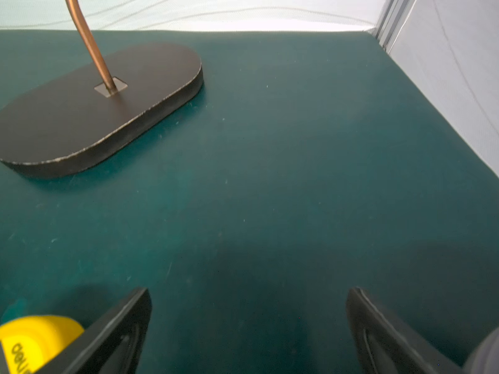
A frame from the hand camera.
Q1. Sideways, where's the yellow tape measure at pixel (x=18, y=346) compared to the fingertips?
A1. left 10.7 centimeters

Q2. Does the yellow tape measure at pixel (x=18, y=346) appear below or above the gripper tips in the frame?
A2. below

